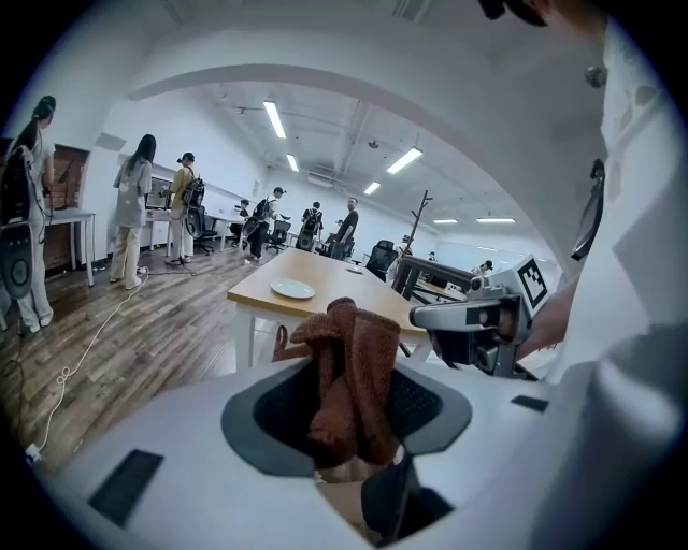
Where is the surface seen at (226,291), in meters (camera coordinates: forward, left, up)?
(1.765, 1.502, -0.209)

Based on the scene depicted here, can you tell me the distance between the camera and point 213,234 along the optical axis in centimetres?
283.6

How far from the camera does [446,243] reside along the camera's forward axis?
5.328 m

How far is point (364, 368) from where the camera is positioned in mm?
80

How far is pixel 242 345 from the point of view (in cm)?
46.5

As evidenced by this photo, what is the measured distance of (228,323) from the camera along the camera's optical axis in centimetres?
127.7

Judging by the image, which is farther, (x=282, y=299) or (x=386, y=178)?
(x=386, y=178)

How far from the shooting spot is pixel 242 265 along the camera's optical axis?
2.775m

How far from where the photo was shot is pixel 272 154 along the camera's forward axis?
4.276m

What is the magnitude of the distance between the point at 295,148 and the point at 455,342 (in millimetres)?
5796

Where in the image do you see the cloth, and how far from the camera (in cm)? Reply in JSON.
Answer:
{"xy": [366, 349], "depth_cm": 8.2}

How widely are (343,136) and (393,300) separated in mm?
4314

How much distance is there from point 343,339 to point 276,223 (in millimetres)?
4979

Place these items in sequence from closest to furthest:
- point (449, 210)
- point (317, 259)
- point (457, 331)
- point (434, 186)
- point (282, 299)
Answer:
point (457, 331)
point (282, 299)
point (317, 259)
point (434, 186)
point (449, 210)

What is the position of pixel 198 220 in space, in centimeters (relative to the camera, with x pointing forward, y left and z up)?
(190.9, 225.9, 83.6)

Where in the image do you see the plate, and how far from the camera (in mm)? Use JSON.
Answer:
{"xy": [292, 290], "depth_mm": 544}

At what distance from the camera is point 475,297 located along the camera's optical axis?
0.189m

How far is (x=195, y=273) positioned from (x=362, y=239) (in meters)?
4.891

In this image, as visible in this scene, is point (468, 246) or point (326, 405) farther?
point (468, 246)
